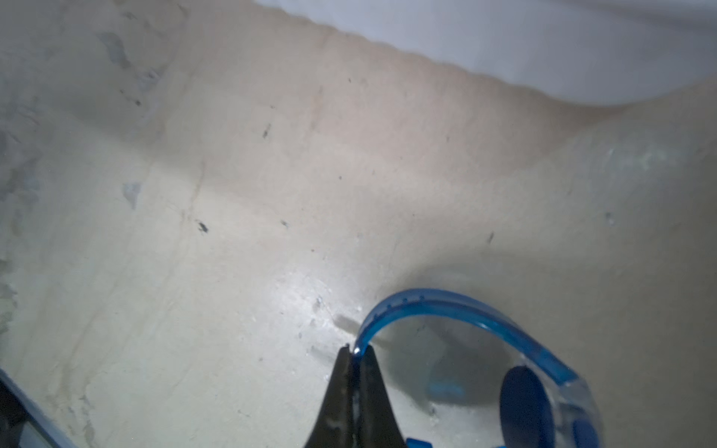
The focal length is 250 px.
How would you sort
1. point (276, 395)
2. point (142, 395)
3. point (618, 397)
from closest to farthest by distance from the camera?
point (618, 397), point (276, 395), point (142, 395)

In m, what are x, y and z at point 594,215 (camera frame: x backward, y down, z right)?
(-0.102, -0.002, 0.097)

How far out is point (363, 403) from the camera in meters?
0.070

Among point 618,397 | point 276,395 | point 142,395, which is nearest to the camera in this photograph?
point 618,397

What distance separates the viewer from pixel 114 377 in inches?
6.76

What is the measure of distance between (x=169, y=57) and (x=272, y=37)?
75 mm

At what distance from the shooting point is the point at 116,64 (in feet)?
0.572

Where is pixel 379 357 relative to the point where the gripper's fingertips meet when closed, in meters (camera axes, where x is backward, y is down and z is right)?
(-0.028, 0.012, 0.012)

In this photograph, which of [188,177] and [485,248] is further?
[188,177]

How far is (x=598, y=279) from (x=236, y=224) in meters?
0.174

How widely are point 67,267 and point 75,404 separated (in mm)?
92

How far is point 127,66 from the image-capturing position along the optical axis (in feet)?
0.563

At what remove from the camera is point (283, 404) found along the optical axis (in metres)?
0.137

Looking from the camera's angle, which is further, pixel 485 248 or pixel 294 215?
pixel 294 215

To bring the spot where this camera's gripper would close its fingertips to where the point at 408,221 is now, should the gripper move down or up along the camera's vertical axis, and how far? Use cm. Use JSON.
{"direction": "up", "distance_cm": 5.1}

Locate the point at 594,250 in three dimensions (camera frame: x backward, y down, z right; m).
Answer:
(-0.102, 0.011, 0.097)

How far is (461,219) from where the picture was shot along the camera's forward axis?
0.376 feet

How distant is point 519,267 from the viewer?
0.108m

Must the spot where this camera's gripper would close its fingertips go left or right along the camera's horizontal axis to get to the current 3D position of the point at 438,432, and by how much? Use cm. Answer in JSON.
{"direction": "right", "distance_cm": 3.8}

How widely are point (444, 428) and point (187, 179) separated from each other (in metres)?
0.189

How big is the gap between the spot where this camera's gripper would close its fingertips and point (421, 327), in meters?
0.039

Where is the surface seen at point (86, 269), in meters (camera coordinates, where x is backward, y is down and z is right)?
(-0.180, 0.032, -0.192)

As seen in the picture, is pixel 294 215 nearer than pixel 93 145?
Yes

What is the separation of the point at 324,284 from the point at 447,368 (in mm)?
69

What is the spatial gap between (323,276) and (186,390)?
11.4 centimetres

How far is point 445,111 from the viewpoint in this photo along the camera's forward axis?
0.117 metres

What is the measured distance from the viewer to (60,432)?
7.33 inches
